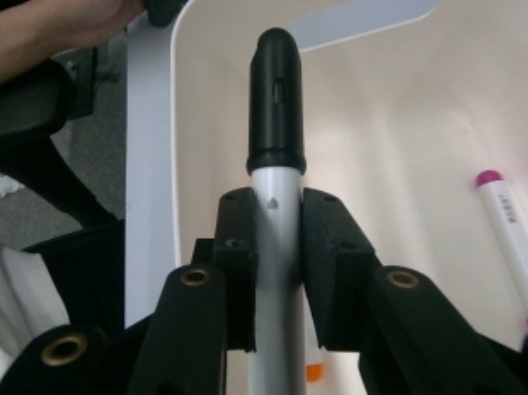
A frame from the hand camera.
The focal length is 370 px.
<question>How wide do my fingers need to spread to hold the black-capped marker at (275, 114)? Use a full sentence.</question>
<answer>The black-capped marker at (275, 114) is approximately 1.6 centimeters in width.</answer>
<question>What's the range from the camera to the pink-capped marker at (520, 259)? Use a full sentence.</question>
<answer>Judging by eye, the pink-capped marker at (520, 259) is 20.8 centimeters from the camera.</answer>
